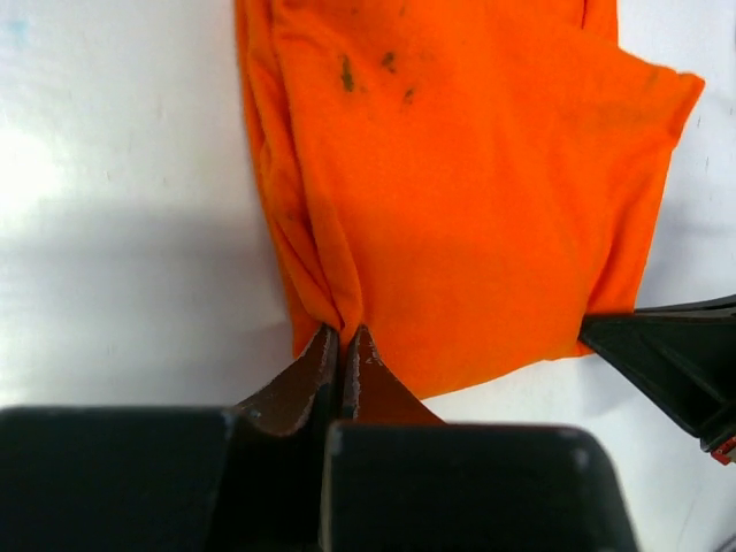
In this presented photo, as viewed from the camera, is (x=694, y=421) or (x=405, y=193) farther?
(x=694, y=421)

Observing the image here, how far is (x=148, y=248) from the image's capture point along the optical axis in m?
0.14

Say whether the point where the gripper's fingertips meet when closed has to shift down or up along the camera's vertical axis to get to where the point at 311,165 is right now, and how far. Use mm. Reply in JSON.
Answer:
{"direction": "up", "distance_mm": 57}

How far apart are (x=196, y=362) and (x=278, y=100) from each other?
95mm

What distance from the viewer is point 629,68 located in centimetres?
24.5

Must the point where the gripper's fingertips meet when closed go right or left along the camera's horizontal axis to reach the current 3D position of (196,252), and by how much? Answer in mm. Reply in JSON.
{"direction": "left", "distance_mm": 52}

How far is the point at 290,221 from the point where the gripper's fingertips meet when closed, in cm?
4.5

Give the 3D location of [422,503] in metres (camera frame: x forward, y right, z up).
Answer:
(0.030, 0.004, -0.015)

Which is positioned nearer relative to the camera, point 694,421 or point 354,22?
point 354,22

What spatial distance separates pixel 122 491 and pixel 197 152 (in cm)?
13.7

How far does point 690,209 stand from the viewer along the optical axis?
0.35 metres

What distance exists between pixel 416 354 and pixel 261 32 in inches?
5.11

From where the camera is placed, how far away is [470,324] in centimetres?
19.6

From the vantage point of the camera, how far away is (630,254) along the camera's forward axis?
0.865 ft

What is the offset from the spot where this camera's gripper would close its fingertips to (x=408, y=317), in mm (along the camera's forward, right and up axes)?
(28, 23, 2)

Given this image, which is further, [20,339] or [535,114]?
[535,114]

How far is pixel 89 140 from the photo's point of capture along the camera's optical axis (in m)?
0.13

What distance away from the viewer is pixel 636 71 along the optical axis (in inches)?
9.74

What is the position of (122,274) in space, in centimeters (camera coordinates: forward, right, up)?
(14.0, -7.6, 0.1)

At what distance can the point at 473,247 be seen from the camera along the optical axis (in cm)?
19.7

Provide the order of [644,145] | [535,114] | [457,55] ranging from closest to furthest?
[457,55], [535,114], [644,145]

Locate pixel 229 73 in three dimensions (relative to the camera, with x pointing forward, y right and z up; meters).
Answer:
(0.152, -0.047, 0.070)

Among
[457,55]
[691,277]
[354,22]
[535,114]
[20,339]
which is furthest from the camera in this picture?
[691,277]

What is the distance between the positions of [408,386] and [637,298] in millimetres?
228

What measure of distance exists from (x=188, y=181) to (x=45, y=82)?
45mm

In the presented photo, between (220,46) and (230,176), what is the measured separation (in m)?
0.04

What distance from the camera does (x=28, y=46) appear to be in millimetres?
122
